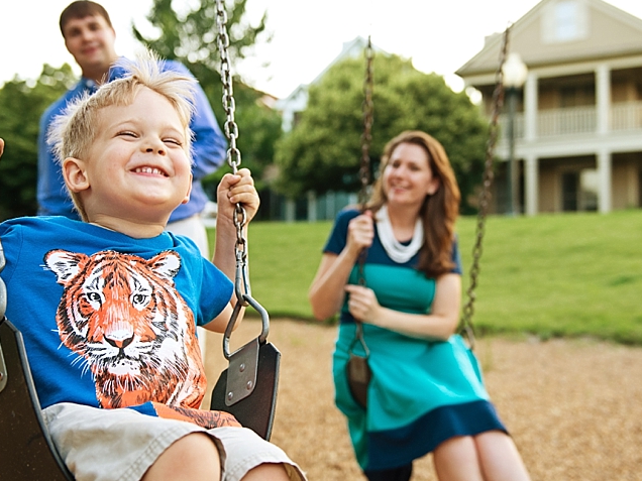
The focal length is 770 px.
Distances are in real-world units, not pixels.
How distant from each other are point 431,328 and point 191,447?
1.74 meters

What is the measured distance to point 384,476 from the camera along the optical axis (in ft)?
9.38

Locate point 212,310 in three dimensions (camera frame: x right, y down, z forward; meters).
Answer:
(-0.27, 0.17, 1.89)

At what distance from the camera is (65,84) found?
25578 mm

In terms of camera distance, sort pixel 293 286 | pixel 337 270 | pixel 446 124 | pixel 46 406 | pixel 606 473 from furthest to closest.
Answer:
1. pixel 446 124
2. pixel 293 286
3. pixel 606 473
4. pixel 337 270
5. pixel 46 406

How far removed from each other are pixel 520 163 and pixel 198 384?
2282cm

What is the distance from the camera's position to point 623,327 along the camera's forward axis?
7.65 m

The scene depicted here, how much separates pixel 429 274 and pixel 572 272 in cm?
744

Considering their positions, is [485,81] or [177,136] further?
[485,81]

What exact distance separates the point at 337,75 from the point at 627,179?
887cm

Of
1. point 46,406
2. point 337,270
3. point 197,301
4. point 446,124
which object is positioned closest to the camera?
point 46,406

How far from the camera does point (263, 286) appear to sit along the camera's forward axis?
10.7 m

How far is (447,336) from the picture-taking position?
2965mm

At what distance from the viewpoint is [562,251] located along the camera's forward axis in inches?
433

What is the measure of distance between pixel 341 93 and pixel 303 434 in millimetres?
17129

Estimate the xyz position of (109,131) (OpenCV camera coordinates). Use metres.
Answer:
(-0.47, -0.24, 1.70)

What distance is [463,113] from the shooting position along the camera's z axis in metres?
20.6

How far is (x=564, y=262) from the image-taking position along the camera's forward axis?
34.3ft

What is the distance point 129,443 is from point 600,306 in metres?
7.90

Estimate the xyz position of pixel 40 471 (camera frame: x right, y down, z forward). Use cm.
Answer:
(-50, 42, 138)

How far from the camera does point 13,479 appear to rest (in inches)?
56.1

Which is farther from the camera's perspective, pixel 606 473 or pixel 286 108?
pixel 286 108
